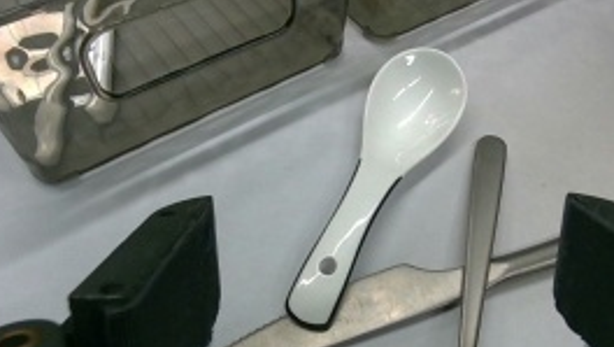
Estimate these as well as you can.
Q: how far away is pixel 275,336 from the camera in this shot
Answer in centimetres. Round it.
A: 17 centimetres
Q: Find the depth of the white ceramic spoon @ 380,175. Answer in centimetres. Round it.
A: 20 centimetres
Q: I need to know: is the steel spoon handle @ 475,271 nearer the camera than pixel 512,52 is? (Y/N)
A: Y
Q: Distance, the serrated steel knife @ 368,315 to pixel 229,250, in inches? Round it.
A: 2 inches
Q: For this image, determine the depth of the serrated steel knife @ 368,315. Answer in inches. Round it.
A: 7 inches
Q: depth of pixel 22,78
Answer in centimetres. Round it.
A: 16 centimetres
